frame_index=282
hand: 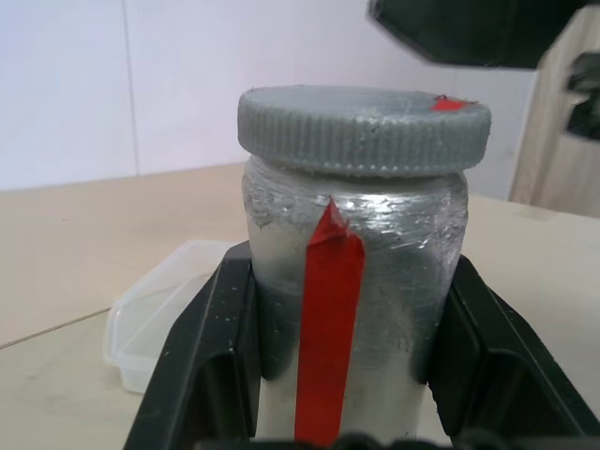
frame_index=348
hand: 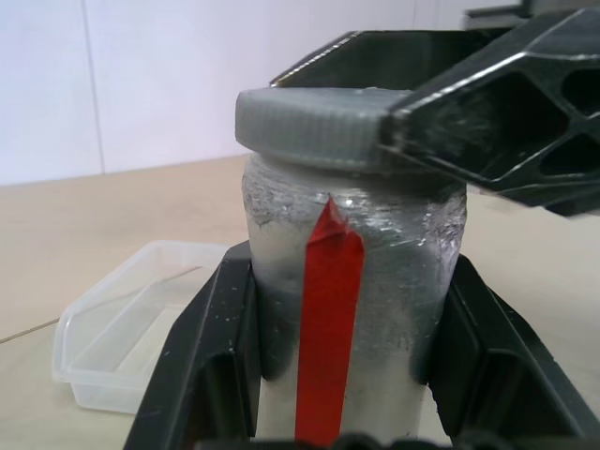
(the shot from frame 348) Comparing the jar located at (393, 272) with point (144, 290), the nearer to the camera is the jar located at (393, 272).
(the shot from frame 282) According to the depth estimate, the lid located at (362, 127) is 5.5 centimeters from the camera.
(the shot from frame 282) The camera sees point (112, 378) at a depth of 19.4 centimeters.
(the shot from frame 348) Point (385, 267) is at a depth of 5.9 centimeters.
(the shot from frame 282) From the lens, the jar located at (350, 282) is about 6.1 centimeters away.
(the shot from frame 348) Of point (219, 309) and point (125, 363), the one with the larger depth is point (125, 363).
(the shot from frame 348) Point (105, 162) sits 56.3 centimeters from the camera.
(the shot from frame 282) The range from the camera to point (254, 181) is 6.6 centimeters.
